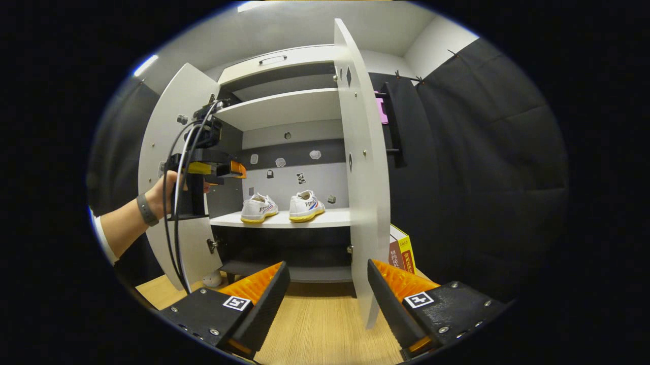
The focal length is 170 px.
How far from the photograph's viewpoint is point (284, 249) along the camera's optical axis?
2.028 ft

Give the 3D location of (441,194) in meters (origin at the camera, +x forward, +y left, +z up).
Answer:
(0.786, -0.689, -0.055)

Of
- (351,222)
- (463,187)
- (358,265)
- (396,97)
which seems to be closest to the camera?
(358,265)

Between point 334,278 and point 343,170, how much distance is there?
49.9 cm

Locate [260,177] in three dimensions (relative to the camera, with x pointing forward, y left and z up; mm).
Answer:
(721, 307, 46)

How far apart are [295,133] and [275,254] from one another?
61.3 cm

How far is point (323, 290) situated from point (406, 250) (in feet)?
1.14

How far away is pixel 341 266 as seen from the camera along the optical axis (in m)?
0.46

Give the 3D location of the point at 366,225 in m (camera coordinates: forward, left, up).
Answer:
(0.211, -0.057, -0.062)

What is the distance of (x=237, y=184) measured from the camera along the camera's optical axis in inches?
26.66

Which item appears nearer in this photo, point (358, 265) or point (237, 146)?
point (358, 265)

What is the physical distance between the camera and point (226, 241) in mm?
505

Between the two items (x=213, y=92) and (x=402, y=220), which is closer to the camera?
(x=213, y=92)

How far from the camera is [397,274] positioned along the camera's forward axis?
10.5 centimetres

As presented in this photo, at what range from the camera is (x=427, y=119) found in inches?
32.50

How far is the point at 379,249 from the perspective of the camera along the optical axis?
0.521 feet

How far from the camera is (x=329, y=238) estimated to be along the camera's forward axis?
670 millimetres

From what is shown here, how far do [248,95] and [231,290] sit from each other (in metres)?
0.82

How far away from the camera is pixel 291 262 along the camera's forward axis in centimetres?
50.3

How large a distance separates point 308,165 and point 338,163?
136 mm

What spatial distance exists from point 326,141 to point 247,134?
41.2cm

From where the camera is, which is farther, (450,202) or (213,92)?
(450,202)

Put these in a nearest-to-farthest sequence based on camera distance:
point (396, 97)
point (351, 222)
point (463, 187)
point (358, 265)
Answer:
1. point (358, 265)
2. point (351, 222)
3. point (463, 187)
4. point (396, 97)
